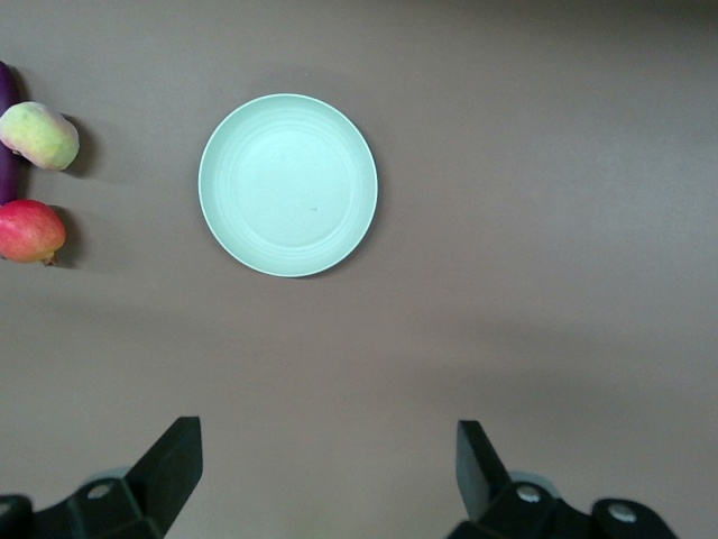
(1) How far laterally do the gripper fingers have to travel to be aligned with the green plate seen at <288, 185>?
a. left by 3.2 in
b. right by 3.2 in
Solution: a
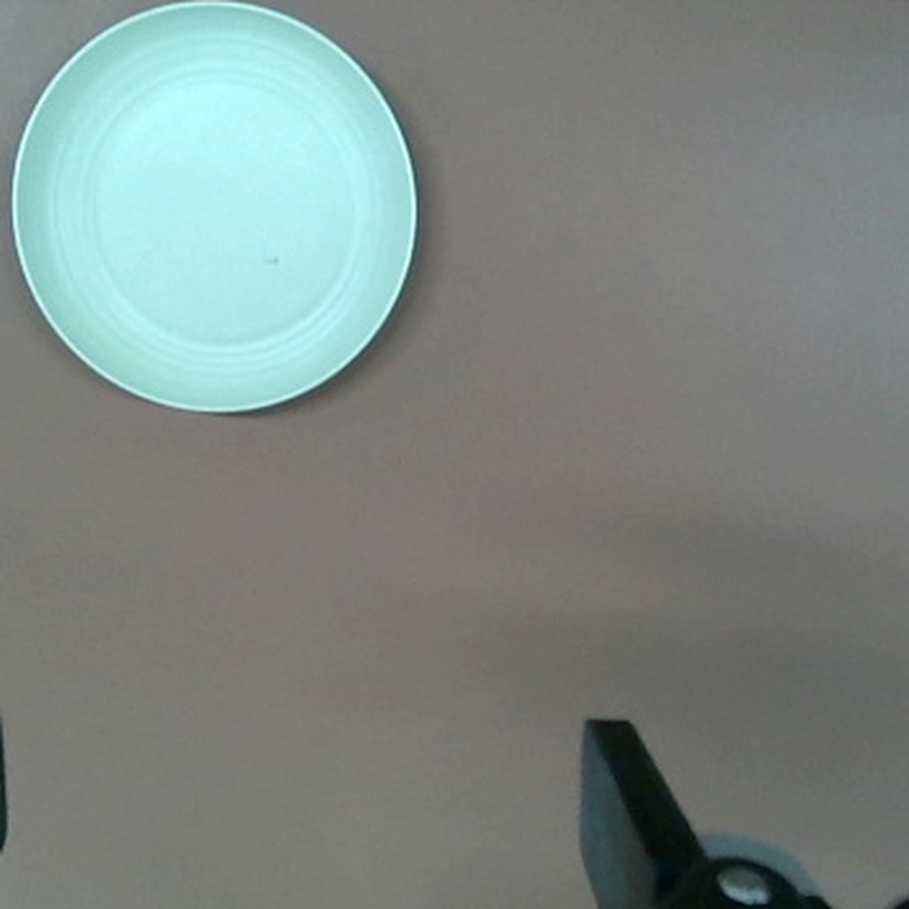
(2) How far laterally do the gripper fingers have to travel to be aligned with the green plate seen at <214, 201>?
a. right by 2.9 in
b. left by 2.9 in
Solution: b
